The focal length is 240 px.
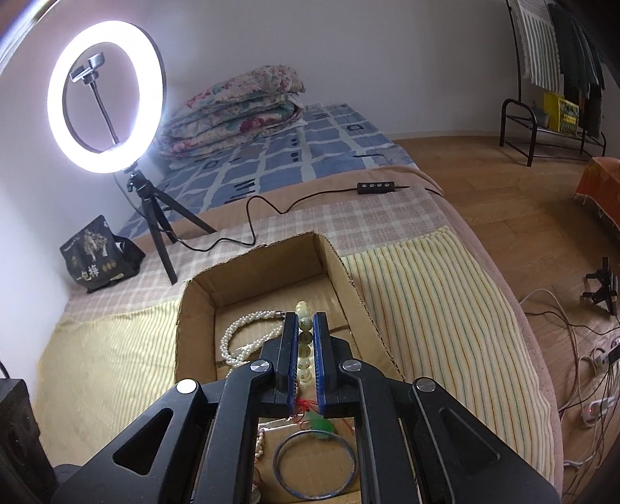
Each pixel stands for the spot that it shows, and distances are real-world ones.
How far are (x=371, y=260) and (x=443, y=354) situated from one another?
145mm

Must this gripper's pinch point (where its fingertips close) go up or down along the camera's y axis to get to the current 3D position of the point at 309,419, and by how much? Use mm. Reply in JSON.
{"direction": "down", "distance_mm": 100}

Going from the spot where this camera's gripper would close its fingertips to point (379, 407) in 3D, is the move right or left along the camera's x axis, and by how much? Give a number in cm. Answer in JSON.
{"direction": "right", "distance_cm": 2.1}

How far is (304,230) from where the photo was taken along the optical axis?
1.221 feet

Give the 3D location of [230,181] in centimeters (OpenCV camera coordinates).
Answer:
(-22.3, -22.8, 66.1)

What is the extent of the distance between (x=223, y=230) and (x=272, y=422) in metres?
0.35

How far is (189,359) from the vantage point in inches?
7.86

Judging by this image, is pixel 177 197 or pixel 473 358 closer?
pixel 473 358

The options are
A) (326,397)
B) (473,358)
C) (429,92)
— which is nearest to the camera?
(326,397)

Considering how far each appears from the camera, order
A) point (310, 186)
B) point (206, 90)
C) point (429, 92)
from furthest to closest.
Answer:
point (429, 92) > point (206, 90) > point (310, 186)

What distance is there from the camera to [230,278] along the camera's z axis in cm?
27.0

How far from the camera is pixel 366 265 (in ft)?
0.94

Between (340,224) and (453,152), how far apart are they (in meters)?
1.28

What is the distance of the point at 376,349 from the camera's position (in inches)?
6.57

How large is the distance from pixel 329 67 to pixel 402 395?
1.52 m

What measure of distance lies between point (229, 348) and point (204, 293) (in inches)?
2.96

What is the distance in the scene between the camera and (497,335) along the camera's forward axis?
0.571 ft

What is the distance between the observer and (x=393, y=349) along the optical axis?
20.6 cm

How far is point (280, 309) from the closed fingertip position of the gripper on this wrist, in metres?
0.14

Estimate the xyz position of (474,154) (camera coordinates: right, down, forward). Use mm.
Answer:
(1026, -631, 1079)

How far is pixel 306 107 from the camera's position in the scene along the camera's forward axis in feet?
4.09

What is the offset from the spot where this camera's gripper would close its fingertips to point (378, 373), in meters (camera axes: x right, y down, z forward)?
(0.024, 0.004, -0.055)

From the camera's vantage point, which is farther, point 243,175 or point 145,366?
point 243,175

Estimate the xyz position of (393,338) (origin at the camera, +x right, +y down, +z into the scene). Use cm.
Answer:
(8.7, 7.8, 21.4)

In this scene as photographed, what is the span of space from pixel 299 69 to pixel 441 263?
137.5 centimetres

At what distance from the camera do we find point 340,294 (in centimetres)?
24.1
